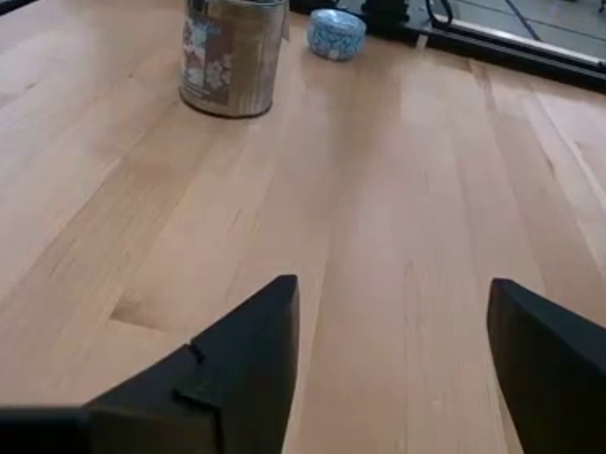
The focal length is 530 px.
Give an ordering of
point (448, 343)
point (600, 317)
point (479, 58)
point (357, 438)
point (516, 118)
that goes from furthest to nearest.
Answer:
point (479, 58) > point (516, 118) > point (600, 317) > point (448, 343) > point (357, 438)

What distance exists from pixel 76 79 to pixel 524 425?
0.43 m

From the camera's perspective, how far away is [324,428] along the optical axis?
0.740 ft

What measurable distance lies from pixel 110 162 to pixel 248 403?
306 mm

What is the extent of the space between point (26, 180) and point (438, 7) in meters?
0.61

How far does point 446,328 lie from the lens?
0.931 feet

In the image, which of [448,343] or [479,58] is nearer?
[448,343]

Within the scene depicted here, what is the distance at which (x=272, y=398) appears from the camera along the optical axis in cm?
8.4

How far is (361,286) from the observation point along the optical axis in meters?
0.30

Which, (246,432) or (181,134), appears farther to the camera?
(181,134)

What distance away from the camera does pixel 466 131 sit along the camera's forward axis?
49.1 cm

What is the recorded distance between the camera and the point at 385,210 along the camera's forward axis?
1.186 feet

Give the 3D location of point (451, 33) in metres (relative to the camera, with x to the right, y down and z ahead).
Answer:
(0.201, -0.262, 0.688)

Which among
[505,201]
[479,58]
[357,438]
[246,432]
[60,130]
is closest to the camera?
[246,432]

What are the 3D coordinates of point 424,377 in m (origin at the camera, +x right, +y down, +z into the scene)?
(0.060, 0.074, 0.256)

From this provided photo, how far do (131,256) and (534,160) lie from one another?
362 millimetres

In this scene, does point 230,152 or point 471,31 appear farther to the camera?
point 471,31

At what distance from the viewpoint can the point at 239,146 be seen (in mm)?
391

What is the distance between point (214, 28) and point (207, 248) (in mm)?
172

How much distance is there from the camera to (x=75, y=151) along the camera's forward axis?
35.0cm

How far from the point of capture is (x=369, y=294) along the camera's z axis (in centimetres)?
29.4

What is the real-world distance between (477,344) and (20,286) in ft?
0.75

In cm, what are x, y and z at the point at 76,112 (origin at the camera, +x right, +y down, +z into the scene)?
(-16.0, -8.2, 38.6)
